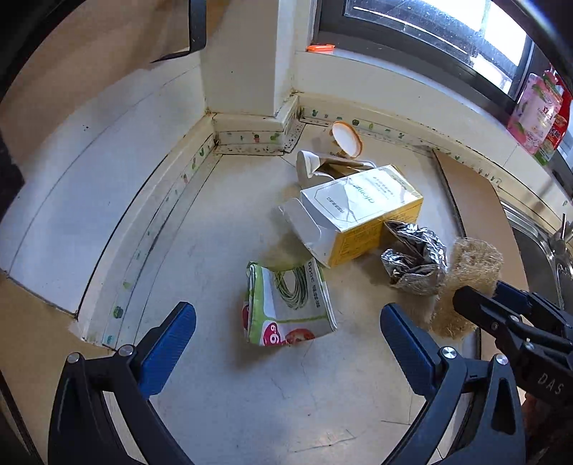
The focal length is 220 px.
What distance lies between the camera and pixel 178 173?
19.5 centimetres

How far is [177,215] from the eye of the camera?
0.193 m

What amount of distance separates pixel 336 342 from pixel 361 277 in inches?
2.27

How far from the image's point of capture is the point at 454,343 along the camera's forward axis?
0.460 feet

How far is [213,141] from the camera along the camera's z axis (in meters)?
0.247

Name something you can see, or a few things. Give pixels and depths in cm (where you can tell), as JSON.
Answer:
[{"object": "tan fibre scrub", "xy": [466, 282], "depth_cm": 10.5}, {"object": "round lid", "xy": [345, 139], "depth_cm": 22.7}, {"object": "crumpled foil bag", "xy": [416, 260], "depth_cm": 14.3}, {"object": "steel sink", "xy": [537, 250]}, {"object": "crushed paper cup", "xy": [308, 164], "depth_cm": 18.0}]

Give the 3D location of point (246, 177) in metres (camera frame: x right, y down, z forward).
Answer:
(-0.042, -0.070, 0.225)

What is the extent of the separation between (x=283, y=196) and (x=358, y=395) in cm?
18.6

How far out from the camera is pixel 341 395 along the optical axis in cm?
12.4

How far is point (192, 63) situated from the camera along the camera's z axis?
15.8cm

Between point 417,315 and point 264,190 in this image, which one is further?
point 264,190

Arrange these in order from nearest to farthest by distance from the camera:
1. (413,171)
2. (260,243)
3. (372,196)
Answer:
(372,196), (260,243), (413,171)

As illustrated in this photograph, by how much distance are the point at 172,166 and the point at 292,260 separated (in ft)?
0.475

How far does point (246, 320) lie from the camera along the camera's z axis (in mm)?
133

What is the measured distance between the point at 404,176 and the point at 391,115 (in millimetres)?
115

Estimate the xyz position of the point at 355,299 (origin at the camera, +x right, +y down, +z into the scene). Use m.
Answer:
(0.055, 0.044, 0.162)

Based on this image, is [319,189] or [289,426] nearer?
[289,426]

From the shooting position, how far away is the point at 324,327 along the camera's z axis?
13.4cm
